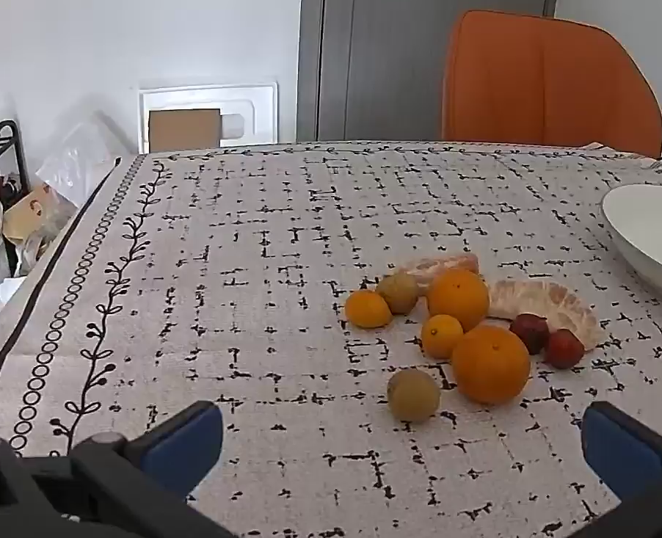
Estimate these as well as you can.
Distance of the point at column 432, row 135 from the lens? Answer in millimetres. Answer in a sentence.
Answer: The point at column 432, row 135 lies at roughly 1872 mm from the camera.
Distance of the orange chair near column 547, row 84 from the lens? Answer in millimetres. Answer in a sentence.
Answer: The orange chair near column 547, row 84 lies at roughly 898 mm from the camera.
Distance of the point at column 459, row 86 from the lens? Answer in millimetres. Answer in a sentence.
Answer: The point at column 459, row 86 lies at roughly 786 mm from the camera.
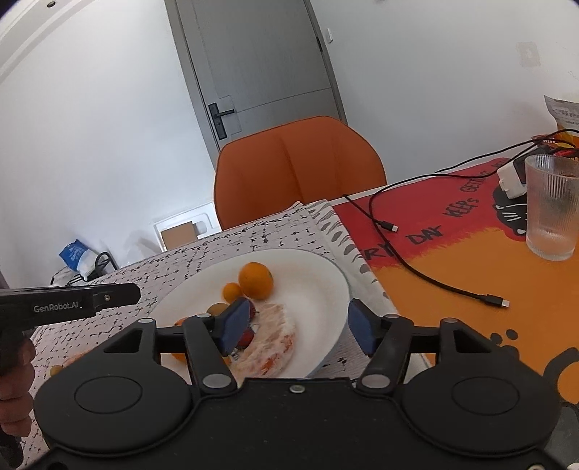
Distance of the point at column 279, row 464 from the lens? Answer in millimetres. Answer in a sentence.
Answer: The point at column 279, row 464 lies at roughly 34 mm from the camera.
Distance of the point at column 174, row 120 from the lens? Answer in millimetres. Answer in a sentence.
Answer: The point at column 174, row 120 lies at roughly 1429 mm from the camera.
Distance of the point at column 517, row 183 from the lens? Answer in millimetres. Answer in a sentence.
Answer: The point at column 517, row 183 lies at roughly 306 mm from the camera.
